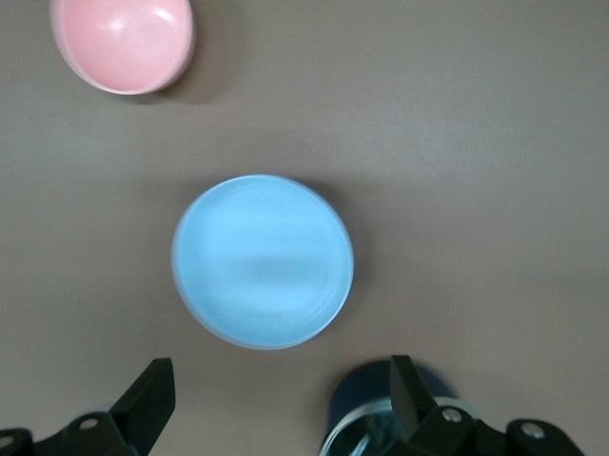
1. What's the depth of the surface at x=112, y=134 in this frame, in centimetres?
43.3 centimetres
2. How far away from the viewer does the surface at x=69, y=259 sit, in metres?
0.465 metres
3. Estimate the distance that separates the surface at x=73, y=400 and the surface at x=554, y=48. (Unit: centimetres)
71.1 centimetres
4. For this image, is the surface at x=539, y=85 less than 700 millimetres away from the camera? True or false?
true
